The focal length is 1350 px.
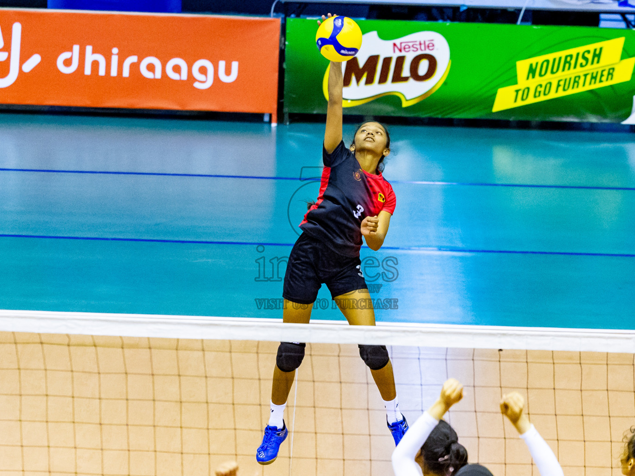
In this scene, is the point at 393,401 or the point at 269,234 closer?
the point at 393,401

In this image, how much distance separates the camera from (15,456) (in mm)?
7046

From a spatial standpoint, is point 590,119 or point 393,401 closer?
point 393,401

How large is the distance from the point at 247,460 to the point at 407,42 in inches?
693

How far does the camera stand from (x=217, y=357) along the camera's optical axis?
9.04 meters

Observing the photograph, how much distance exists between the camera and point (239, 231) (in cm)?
1383

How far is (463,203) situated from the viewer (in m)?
16.2

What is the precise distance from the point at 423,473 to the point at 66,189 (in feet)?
38.4

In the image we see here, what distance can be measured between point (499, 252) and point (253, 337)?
25.2 ft

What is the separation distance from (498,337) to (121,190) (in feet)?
36.1

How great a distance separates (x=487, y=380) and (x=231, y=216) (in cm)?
660

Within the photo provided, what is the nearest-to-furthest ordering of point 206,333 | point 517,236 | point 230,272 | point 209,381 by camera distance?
1. point 206,333
2. point 209,381
3. point 230,272
4. point 517,236

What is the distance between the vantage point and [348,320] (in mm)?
7315

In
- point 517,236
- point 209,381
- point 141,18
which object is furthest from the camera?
point 141,18

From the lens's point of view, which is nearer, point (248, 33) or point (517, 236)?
point (517, 236)

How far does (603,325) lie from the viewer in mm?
10244

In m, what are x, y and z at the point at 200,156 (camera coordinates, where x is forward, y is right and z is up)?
(19.79, -1.71, 1.19)

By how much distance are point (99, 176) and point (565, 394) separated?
10.0 meters

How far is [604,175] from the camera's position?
18927mm

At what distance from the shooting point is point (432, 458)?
5021 millimetres

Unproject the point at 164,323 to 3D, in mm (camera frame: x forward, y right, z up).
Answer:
(5966, -672, -376)

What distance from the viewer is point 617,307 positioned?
10.9 meters

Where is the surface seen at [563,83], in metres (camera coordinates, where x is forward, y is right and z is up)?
(24.53, 4.46, 2.81)
